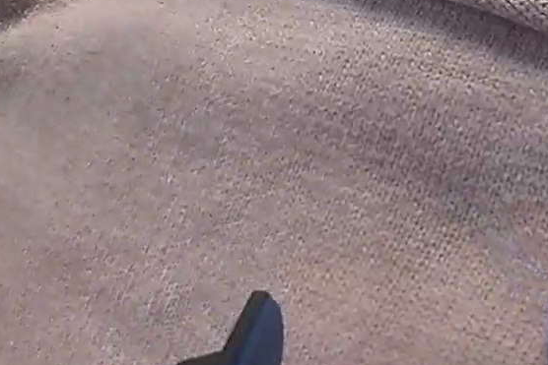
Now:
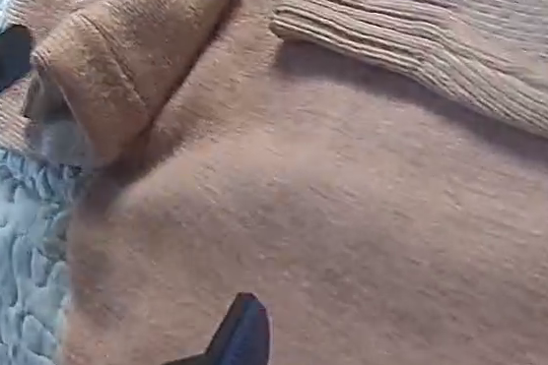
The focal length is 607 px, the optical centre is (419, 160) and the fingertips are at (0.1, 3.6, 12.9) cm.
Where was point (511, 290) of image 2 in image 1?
[289, 107]
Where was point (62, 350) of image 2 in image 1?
out of view
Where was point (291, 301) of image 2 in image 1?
[101, 137]
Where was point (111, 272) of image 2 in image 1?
out of view
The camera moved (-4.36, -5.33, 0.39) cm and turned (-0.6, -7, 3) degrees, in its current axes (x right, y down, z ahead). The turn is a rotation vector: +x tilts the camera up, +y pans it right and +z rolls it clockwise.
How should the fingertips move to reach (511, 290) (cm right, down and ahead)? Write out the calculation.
Same point in image 1: (289, 107)
Lens distortion: small
Without the rotation = (289, 107) rotated by (0.6, 7, -3) degrees = (362, 106)
Parallax in y = 106 - 290 = -184 px
Pixels from centre = 106 - 160 = -54 px
Depth = (focal length * move down - pixels from centre * move ahead) / parallax = (607 * (-5.33) - (-54) * 0.39) / (-184) = (-3235.31 - (-21.06)) / (-184) = -3214.25 / (-184) = 17.5 cm
Right of the camera ≈ 2.7 cm
Down from the camera ≈ 3.9 cm
Offset = (right, down, depth) - fingertips = (2.7, 3.9, 17.5) - (0.1, 3.6, 12.9) = (2.6, 0.3, 4.6) cm
Between the fingers? no
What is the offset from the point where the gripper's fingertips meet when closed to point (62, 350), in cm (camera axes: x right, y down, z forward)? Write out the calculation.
Same point in image 1: out of view, so can't triangulate
Estimated depth ≈ 23.6 cm
Right of the camera ≈ -16.6 cm
Down from the camera ≈ 8.9 cm
Offset = (right, down, depth) - fingertips = (-16.6, 8.9, 23.6) - (0.1, 3.6, 12.9) = (-16.7, 5.3, 10.7) cm
Between the fingers? no
